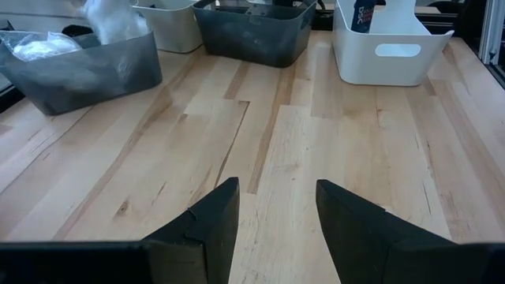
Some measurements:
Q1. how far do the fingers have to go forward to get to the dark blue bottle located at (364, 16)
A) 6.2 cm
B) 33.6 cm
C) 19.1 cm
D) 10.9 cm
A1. B

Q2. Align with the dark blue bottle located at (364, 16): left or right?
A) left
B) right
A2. B

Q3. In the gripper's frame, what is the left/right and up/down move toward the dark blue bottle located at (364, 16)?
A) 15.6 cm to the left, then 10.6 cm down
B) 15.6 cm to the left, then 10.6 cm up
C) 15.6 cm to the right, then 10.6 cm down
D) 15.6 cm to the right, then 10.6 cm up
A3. D

